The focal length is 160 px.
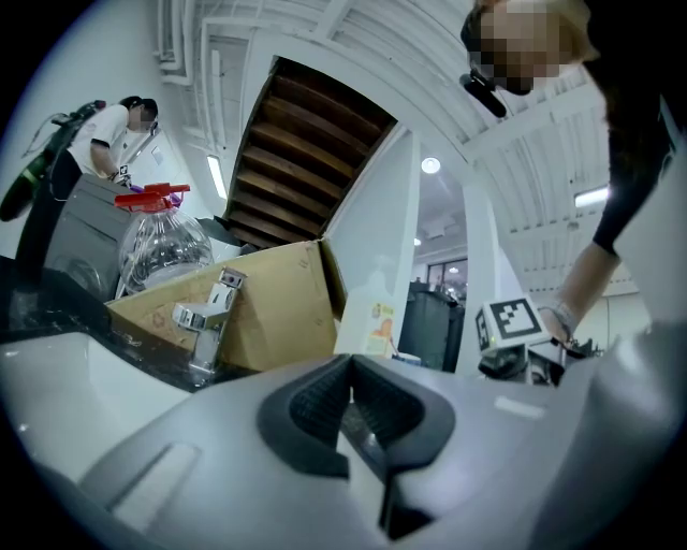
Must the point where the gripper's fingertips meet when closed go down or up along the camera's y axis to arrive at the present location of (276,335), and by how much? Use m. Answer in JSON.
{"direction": "down", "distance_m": 0.073}

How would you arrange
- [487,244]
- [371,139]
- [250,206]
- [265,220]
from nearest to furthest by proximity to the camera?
[487,244]
[371,139]
[250,206]
[265,220]

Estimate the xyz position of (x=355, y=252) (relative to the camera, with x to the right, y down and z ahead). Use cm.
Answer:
(7.5, -17.3, 133.6)

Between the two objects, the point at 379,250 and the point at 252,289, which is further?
the point at 379,250

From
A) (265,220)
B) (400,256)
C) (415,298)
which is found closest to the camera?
(400,256)

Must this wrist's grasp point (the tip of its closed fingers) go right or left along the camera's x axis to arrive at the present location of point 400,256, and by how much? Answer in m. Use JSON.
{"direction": "right", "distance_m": 0.278}

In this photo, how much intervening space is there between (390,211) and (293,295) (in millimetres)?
1001

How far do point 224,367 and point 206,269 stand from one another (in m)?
0.195

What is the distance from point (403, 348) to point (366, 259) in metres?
0.639

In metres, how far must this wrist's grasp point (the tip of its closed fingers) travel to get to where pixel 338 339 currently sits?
0.219

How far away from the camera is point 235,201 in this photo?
1.699m

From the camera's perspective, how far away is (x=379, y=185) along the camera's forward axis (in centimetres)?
141.5

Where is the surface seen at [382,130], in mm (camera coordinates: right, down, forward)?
(359, -1439, 1288)

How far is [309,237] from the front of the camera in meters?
2.287

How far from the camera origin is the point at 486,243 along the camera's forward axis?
1160 millimetres

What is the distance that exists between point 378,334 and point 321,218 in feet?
6.368

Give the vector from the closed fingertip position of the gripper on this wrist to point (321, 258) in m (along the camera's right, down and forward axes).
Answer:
(-0.061, -0.086, 0.225)

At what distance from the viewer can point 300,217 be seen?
2.031 m

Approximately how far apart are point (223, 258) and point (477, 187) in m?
2.514

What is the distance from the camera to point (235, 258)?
27.6cm

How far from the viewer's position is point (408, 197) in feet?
3.081

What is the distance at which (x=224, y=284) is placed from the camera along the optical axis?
9.00 inches

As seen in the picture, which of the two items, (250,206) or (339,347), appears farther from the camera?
(250,206)

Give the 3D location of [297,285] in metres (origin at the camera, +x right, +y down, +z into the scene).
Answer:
(-0.098, 0.023, 0.315)

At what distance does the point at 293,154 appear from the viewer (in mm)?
1449

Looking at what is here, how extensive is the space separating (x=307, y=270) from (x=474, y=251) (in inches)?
61.96

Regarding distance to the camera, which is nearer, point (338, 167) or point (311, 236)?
point (338, 167)
